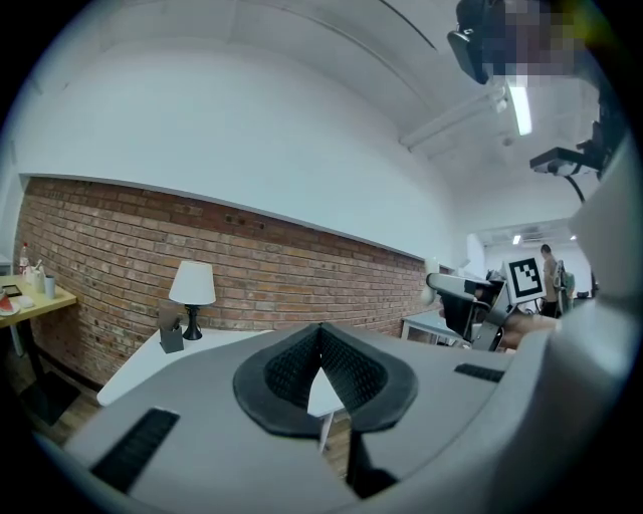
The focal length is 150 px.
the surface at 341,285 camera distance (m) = 1.093
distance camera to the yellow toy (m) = yellow toy not found
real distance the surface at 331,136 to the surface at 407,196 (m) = 0.977
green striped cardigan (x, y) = not in this picture
